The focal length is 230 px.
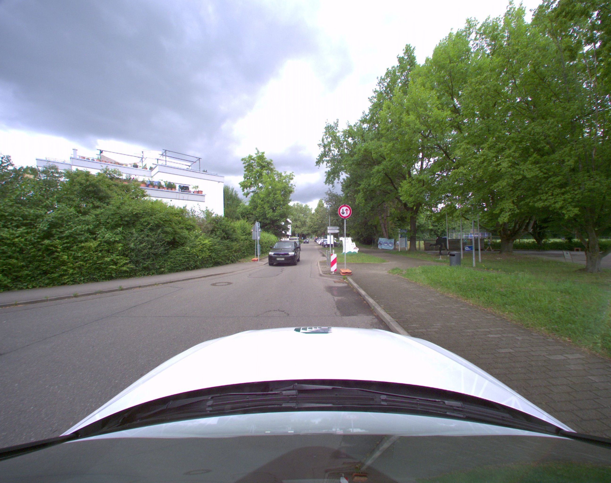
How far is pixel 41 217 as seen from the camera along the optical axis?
7.53 m

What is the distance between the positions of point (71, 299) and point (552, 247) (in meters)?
43.8

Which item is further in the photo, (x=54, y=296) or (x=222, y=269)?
(x=222, y=269)

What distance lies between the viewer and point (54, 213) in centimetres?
807

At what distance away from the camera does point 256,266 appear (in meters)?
14.2

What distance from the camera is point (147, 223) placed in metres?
9.93

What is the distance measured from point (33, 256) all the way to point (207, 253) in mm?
6473

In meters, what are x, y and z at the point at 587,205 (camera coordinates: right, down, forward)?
(13.48, -1.66, 11.10)

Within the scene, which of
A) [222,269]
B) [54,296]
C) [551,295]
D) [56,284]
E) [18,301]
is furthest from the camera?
[222,269]

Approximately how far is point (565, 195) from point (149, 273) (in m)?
18.2

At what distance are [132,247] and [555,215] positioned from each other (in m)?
19.8

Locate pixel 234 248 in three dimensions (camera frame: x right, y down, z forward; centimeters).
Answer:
(-519, 56, 1585)

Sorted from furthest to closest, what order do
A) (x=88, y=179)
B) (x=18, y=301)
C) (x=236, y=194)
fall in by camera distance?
(x=236, y=194)
(x=88, y=179)
(x=18, y=301)

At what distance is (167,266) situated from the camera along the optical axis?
35.0ft

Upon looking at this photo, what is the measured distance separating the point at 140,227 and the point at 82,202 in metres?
2.41

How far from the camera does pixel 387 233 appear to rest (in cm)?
3889

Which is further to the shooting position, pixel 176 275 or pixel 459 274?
pixel 176 275

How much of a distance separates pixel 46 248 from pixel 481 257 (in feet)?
84.2

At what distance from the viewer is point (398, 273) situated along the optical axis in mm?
9427

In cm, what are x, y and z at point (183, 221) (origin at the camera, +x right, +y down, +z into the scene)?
(-695, -99, 1261)

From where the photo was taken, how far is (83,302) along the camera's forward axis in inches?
236

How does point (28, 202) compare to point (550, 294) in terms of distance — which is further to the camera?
point (28, 202)

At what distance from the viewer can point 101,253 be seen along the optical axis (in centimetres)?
845
